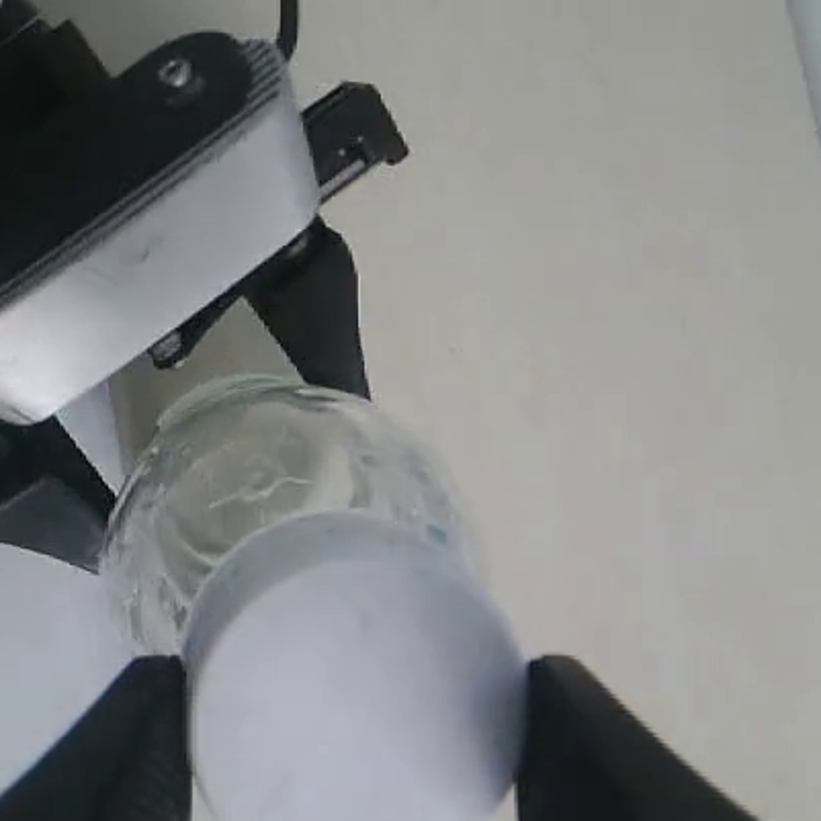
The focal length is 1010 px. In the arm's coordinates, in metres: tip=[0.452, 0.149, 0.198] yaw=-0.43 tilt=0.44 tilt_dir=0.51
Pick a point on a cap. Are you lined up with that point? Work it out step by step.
Cap: pixel (349, 699)
Going straight down, the gripper lands at: (156, 552)
Gap right in the picture ~ -0.005 m, ignoring height (the point only appears right of the landing spot because of the viewpoint)
Gap up in the picture ~ 0.009 m, ignoring height (the point only appears below the landing spot because of the viewpoint)
Picture right, in the arm's axes = (cos(yaw), sin(yaw)) = (cos(-0.43), sin(-0.43)) = (0.909, -0.417)
Picture up, in the arm's axes = (-sin(yaw), cos(yaw)) = (0.417, 0.909)
Move = gap right * picture right + gap up * picture up = -0.005 * (0.909, -0.417) + 0.009 * (0.417, 0.909) = (-0.001, 0.010) m
Target = tip + move = (0.452, 0.149) + (-0.001, 0.010) = (0.451, 0.159) m
Length of the move = sqrt((-0.001)**2 + 0.010**2) = 0.010 m
Lined up (within 0.02 m)? 0.010 < 0.02, so yes
